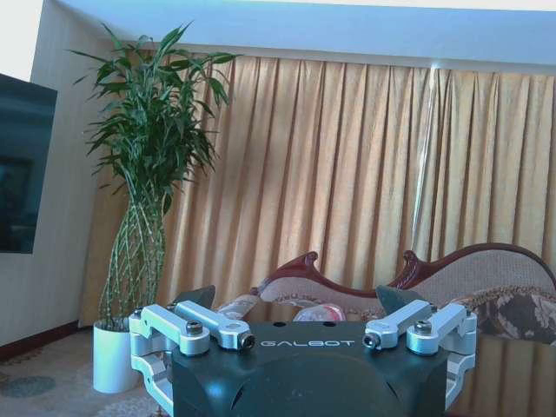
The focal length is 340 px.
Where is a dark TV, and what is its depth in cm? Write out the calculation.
Pixel: (28, 103)
Edge pixels: (28, 82), (28, 253)
Span in the image = 253 - 82 = 171 px
Physical span: about 93.6 cm
Distance from the camera = focal length * physical span / span in the image = 340 * 93.6 / 171 = 186.1 cm
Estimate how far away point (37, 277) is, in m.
2.275
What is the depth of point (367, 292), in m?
1.974
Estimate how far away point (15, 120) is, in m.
1.824
